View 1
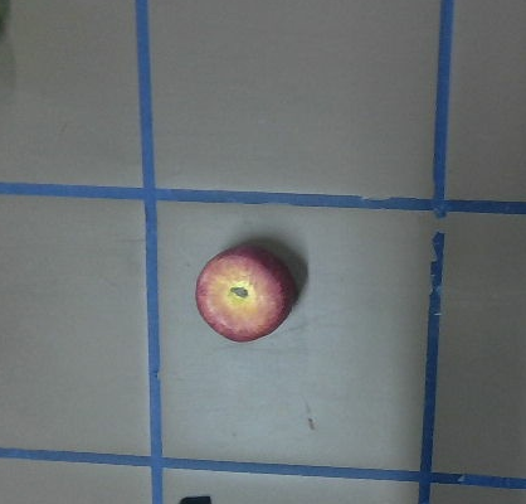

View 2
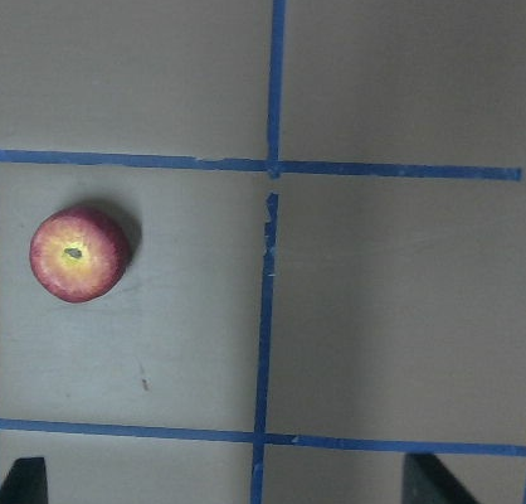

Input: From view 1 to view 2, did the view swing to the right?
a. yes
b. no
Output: a. yes
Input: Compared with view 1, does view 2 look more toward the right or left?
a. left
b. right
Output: b. right
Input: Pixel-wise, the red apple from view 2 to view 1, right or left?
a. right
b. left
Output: a. right
